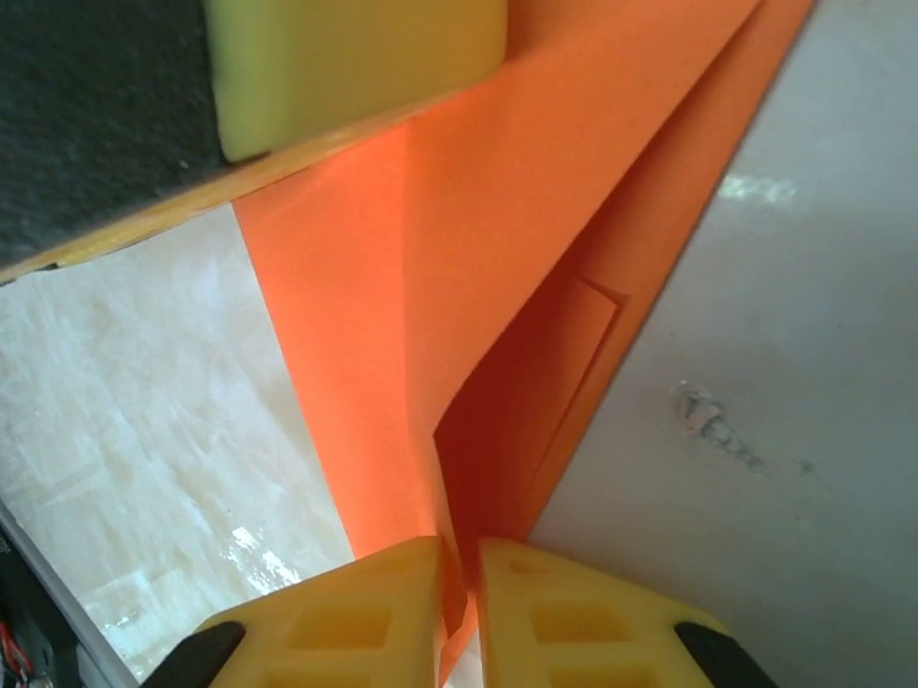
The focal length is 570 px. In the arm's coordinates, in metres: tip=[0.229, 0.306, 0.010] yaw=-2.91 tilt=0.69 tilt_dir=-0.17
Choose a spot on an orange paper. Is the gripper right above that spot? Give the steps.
Orange paper: at (464, 271)
Spot straight below the gripper: (463, 562)
Offset right in the picture ≈ 0.000 m
Offset up in the picture ≈ 0.047 m
Picture right, in the arm's axes = (cos(yaw), sin(yaw)) = (cos(-2.91), sin(-2.91)) = (-0.973, -0.230)
Picture up, in the arm's axes = (-sin(yaw), cos(yaw)) = (0.230, -0.973)
Move = offset right × picture right + offset up × picture up = 0.000 × (-0.973, -0.230) + 0.047 × (0.230, -0.973) = (0.011, -0.046) m
New position = tip + move = (0.229, 0.306) + (0.011, -0.046) = (0.240, 0.260) m
Distance to move = √(0.011² + (-0.046)²) = 0.047 m
Lined up (within 0.02 m)? 0.047 ≥ 0.02, so no
